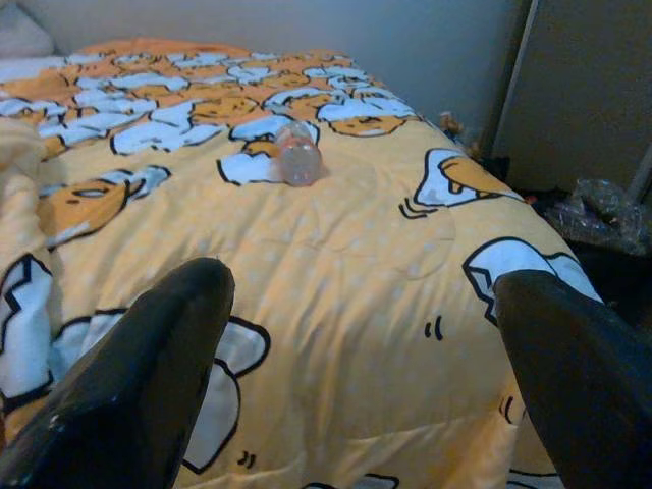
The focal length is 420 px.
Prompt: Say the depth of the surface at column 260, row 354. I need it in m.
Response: About 0.356m from the camera.

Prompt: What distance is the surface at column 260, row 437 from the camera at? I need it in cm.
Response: 37.6cm.

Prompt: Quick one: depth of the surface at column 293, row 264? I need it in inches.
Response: The camera is 15.5in from the surface at column 293, row 264.

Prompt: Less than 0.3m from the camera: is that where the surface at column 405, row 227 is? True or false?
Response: False.

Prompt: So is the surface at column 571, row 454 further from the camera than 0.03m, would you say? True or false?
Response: True.

